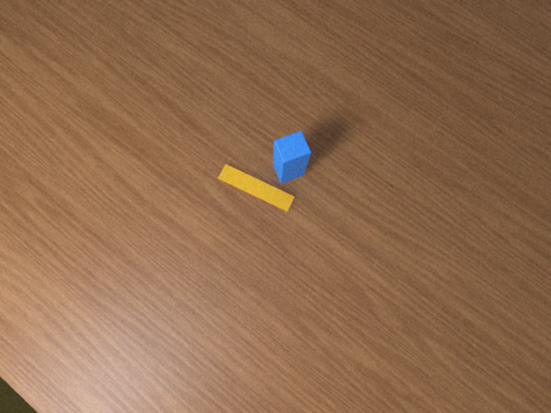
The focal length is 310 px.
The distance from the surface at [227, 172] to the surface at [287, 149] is 9.3 cm.
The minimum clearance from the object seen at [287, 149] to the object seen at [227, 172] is 0.7 cm.
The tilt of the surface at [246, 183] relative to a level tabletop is 0°.
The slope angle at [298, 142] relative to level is 0°.
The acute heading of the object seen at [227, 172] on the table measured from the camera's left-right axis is 26°.
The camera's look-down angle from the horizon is 78°.
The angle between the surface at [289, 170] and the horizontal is 90°.
